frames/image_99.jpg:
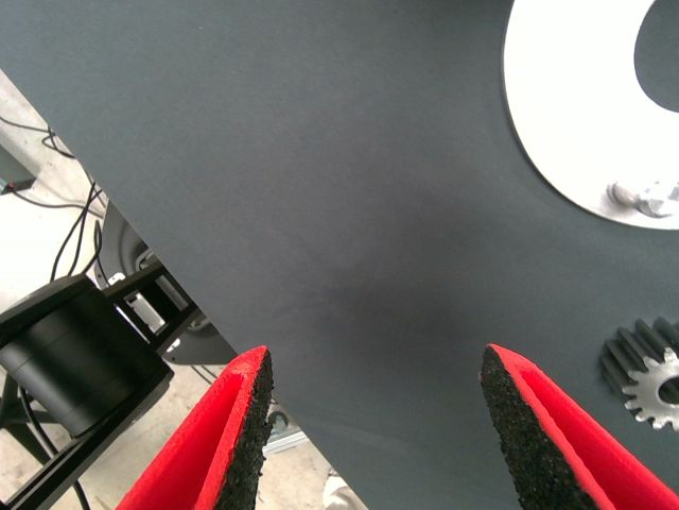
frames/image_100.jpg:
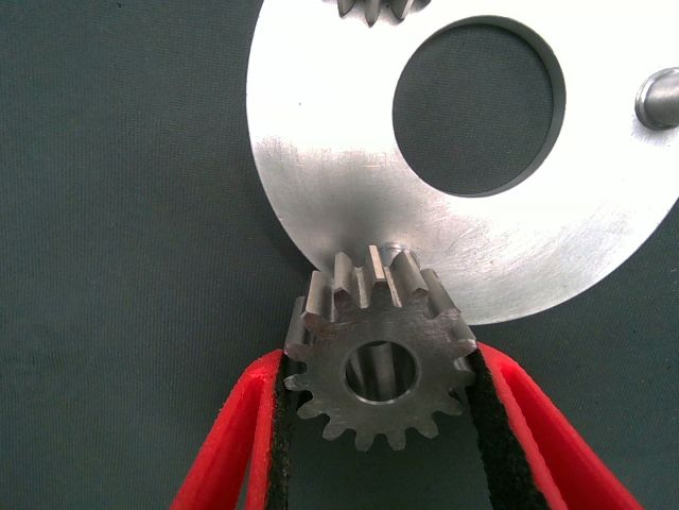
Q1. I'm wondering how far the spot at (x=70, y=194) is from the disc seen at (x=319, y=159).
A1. 3.4 inches

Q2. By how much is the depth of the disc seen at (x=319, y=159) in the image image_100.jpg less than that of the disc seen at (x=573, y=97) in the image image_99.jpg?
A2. 1.1 inches

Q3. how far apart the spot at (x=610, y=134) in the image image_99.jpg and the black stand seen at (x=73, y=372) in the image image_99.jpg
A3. 20.0 inches

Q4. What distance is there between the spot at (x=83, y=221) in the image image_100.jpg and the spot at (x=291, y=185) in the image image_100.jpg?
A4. 3.0 inches

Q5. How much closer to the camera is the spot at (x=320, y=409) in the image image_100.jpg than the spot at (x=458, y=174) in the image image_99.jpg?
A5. 3.4 inches

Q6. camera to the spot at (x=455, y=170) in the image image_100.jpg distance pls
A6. 5.1 inches

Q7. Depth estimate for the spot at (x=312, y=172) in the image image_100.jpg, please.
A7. 4.9 inches

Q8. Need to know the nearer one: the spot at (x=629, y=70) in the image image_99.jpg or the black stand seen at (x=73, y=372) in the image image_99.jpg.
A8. the spot at (x=629, y=70) in the image image_99.jpg

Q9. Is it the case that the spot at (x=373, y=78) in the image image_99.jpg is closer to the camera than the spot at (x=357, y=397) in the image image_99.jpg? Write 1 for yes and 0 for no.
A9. 1

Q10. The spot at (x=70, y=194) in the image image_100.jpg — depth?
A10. 5.4 inches

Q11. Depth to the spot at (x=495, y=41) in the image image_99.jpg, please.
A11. 6.1 inches

